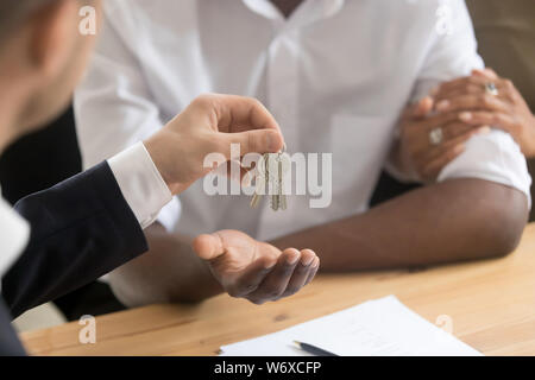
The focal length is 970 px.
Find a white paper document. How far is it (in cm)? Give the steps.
Location: (359, 334)
Edge pixels: (221, 348), (476, 350)
Apparent size = √((476 − 221)² + (350 − 348)²) = 255 px
Real size ≈ 27.7 cm
Depth = focal length × real size / apparent size = 970 × 27.7 / 255 = 105.4 cm
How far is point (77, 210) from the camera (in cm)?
94.3
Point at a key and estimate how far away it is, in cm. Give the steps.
Location: (283, 177)
Edge pixels: (282, 209), (283, 153)
Apparent size = √((283 − 282)² + (209 − 153)²) = 56 px
Real size ≈ 5.7 cm
Depth = focal length × real size / apparent size = 970 × 5.7 / 56 = 98.7 cm
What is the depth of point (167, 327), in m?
1.08
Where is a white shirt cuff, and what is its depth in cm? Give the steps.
Location: (140, 183)
Edge pixels: (126, 150), (155, 219)
Apparent size = √((155 − 126)² + (219 − 150)²) = 75 px
Real size ≈ 7.4 cm
Depth = focal length × real size / apparent size = 970 × 7.4 / 75 = 95.7 cm
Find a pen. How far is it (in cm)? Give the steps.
Location: (313, 349)
Edge pixels: (294, 342), (338, 355)
Apparent size = √((338 − 294)² + (355 − 342)²) = 46 px
Real size ≈ 4.9 cm
Depth = focal length × real size / apparent size = 970 × 4.9 / 46 = 103.3 cm
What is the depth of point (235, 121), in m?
0.97
